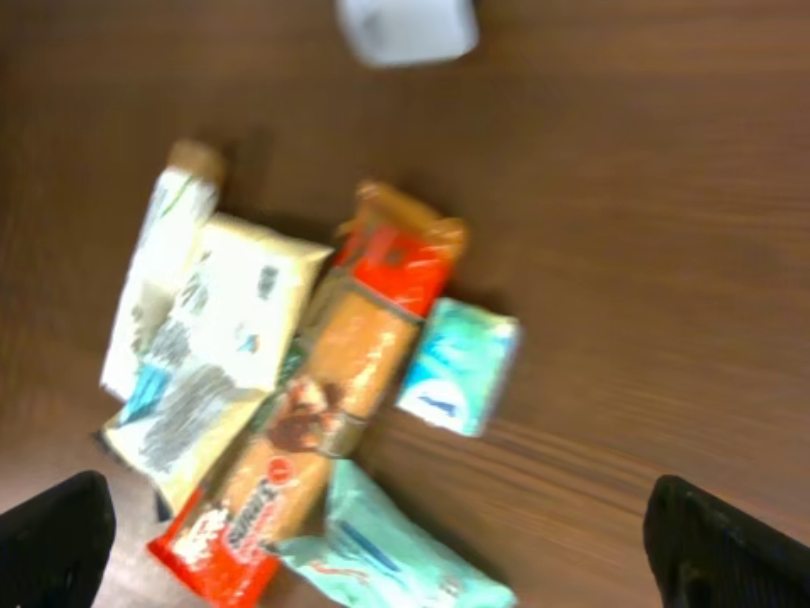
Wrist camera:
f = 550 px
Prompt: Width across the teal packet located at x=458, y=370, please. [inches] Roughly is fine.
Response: 2

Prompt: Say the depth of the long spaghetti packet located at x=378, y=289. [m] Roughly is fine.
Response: 0.36

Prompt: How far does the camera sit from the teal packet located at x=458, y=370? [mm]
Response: 333

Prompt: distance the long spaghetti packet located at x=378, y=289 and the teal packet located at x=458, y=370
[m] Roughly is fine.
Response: 0.07

